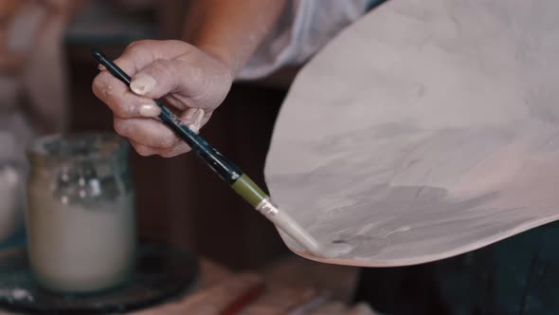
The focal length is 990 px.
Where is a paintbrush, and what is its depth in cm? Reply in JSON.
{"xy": [226, 169], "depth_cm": 64.3}
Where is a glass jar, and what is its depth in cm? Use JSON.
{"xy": [81, 213], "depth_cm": 80.0}
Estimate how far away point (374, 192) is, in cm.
69.9
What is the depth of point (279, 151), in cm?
75.5
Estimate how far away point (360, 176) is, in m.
0.722
